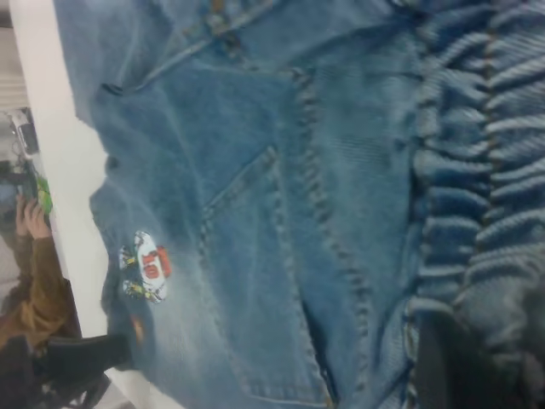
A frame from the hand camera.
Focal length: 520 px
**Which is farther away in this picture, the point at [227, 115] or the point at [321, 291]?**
the point at [227, 115]

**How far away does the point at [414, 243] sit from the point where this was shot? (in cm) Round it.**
roughly 17 centimeters

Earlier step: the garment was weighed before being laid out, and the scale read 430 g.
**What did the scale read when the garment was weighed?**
430 g

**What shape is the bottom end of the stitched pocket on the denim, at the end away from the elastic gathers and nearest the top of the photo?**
It comes to a point.

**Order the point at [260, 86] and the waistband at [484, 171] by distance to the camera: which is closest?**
the waistband at [484, 171]

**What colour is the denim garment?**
The denim garment is blue.

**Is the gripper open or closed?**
The gripper is open, with its two dark fingers well apart.

